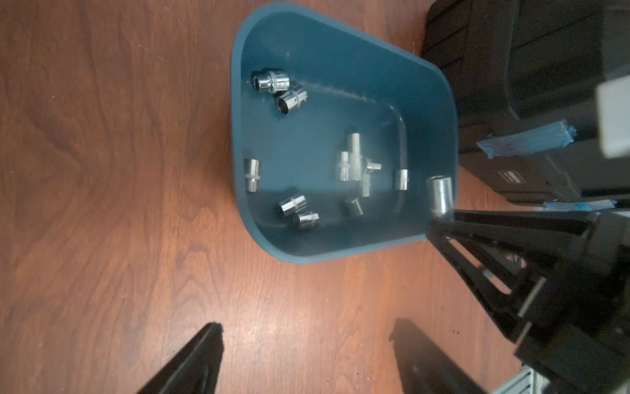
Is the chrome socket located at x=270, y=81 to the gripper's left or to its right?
left
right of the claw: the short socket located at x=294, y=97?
no
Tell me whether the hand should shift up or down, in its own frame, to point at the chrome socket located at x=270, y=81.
up
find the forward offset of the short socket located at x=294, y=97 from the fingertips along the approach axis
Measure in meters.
0.163 meters
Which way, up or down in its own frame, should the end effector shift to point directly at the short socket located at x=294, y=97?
up
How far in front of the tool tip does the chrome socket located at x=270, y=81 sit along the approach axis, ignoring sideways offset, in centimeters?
15.5 centimeters
